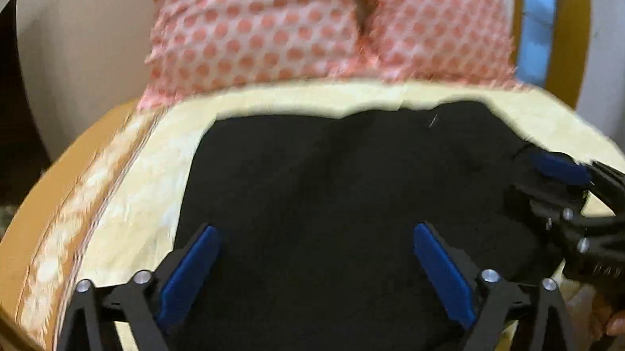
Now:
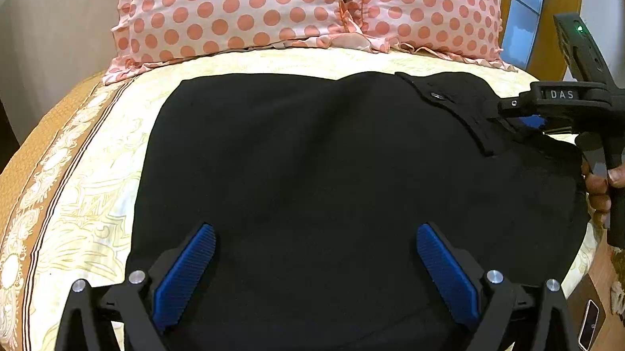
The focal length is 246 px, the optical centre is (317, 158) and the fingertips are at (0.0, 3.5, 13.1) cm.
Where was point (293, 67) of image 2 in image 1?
[315, 101]
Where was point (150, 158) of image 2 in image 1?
[191, 183]
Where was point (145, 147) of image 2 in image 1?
[186, 173]
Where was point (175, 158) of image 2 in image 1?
[215, 181]
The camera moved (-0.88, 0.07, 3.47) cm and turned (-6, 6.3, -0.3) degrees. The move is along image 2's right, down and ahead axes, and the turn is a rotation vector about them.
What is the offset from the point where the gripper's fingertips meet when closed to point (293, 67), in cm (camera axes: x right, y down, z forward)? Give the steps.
In image 1: (315, 101)
Lens distortion: small
Corrected for the turn = (315, 101) rotated by (6, -6.3, 0.3) degrees = (288, 72)
Shift in x = 288 - 293 = -5 px, too small to triangulate
Estimated depth: about 31.3 cm
Right of the camera: about -3.2 cm
Down from the camera: about -12.2 cm
From the fingertips = (right, down, depth) - fingertips = (-3.2, -12.2, 31.3) - (0.0, 3.5, 13.1) = (-3.2, -15.7, 18.2) cm
Between the fingers? no
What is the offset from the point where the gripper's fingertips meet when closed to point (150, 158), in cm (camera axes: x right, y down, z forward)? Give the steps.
In image 1: (191, 183)
Lens distortion: too large to triangulate
Estimated depth: about 12.9 cm
Right of the camera: about -10.5 cm
Down from the camera: about 0.0 cm
From the fingertips = (right, down, depth) - fingertips = (-10.5, 0.0, 12.9) - (0.0, 3.5, 13.1) = (-10.5, -3.5, -0.2) cm
Between the fingers? no
